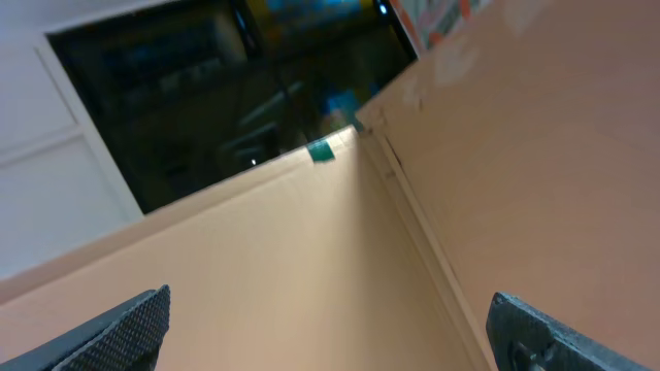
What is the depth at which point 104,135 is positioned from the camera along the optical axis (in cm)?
195.2

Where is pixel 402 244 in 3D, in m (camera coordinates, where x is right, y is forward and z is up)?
(0.157, 0.692, -0.124)

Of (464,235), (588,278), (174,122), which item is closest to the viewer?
(588,278)

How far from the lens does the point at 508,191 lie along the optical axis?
1.621 feet

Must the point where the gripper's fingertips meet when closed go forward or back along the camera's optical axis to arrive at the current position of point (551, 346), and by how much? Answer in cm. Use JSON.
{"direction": "back", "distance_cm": 2.6}

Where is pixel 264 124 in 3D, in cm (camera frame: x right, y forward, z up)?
(-43.0, 231.6, 42.0)

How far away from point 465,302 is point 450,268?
8.0cm

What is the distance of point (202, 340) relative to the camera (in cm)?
52.7

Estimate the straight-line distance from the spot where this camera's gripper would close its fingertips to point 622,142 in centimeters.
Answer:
42.0

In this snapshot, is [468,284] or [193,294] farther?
[468,284]

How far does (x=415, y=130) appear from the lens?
0.595m

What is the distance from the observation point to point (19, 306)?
0.452 meters

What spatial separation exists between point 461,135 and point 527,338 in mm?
485

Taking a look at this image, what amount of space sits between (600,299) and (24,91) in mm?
2553

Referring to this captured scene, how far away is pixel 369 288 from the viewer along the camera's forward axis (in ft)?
2.135

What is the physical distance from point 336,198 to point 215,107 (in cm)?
180.8

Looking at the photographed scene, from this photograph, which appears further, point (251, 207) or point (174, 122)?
point (174, 122)

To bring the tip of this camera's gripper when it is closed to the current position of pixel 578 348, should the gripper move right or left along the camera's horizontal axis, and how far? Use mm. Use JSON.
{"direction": "right", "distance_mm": 48}

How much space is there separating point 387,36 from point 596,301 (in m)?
2.713

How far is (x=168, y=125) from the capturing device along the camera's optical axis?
2089 mm

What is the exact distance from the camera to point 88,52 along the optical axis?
6.432 ft

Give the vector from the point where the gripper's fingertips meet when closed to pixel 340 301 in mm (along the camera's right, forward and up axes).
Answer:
(27, 529, -183)

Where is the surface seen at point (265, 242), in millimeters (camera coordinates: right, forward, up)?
(-107, 584, -101)

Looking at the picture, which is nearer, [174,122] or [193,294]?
[193,294]

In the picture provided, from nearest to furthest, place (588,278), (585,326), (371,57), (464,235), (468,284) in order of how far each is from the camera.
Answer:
1. (588,278)
2. (585,326)
3. (464,235)
4. (468,284)
5. (371,57)

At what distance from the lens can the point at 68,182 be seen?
1855mm

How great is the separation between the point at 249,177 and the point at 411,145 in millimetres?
301
